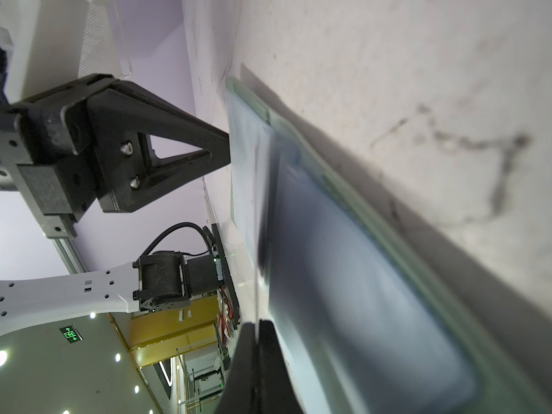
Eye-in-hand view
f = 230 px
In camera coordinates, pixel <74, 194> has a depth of 108 mm.
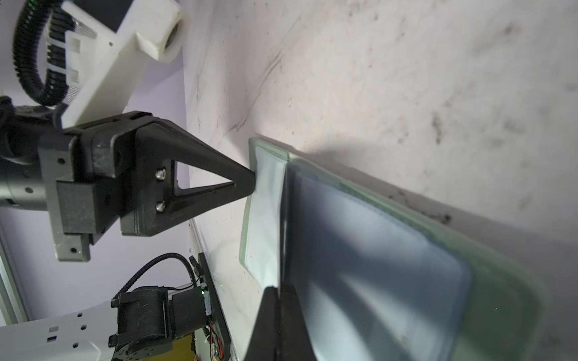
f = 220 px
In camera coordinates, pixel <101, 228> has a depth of 114 mm.
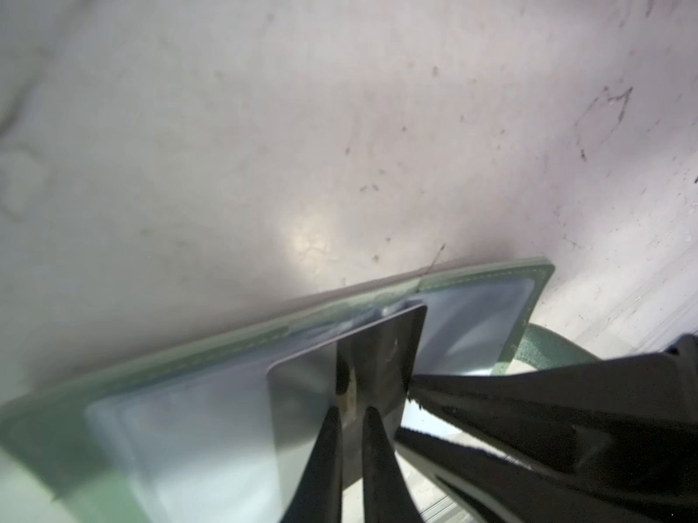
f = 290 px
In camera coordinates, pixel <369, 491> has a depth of 72 mm.
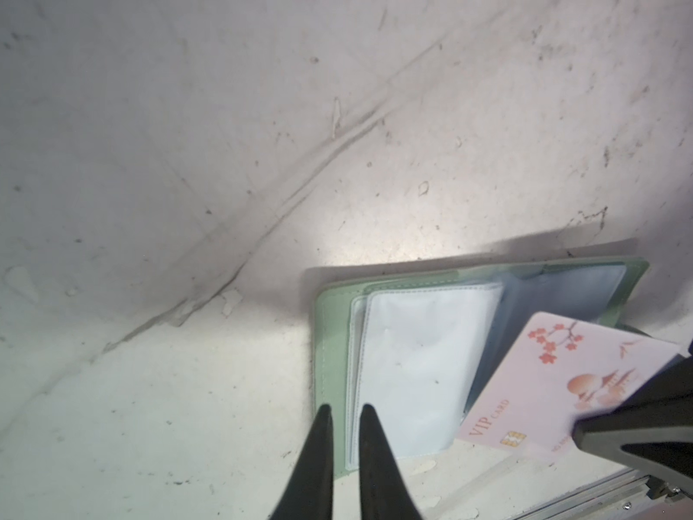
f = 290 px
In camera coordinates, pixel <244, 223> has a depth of 93 mm.
